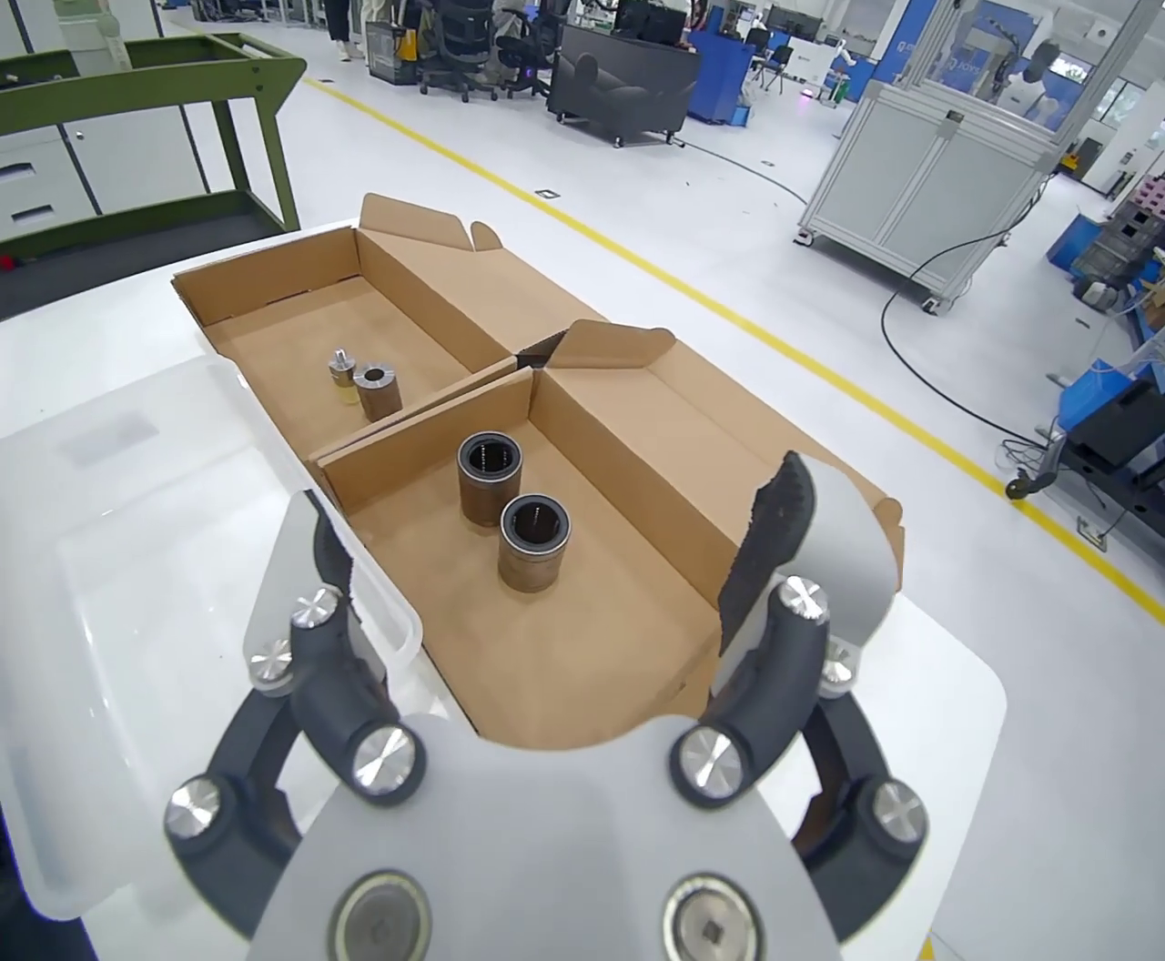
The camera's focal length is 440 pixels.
For my lab report, what is the width of the flanged metal bushing at (487,459)? A rough figure will do. Reply in plain English.
About 2 inches.
What length does the shiny metal bushing at (535,525) have? A rough figure will do. Reply in plain English.
Roughly 3 inches.
How wide do my fingers need to spread to hold the shiny metal bushing at (535,525)? A rough figure will do. Reply in plain English.
My estimate is 2 inches.
